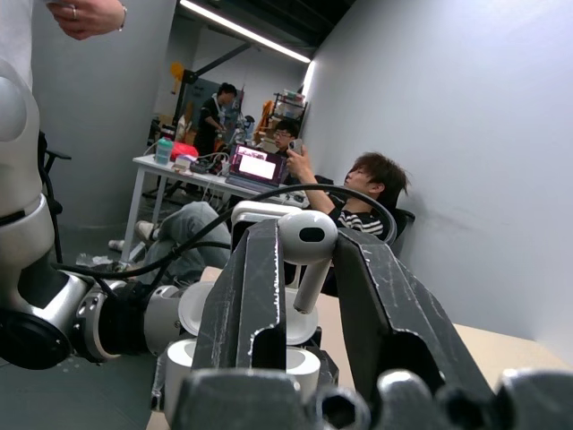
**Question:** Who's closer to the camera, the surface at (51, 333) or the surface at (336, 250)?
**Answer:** the surface at (336, 250)

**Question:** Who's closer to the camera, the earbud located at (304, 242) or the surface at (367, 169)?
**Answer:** the earbud located at (304, 242)

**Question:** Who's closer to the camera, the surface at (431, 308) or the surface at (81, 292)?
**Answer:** the surface at (431, 308)

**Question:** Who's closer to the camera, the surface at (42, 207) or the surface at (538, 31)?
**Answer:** the surface at (42, 207)

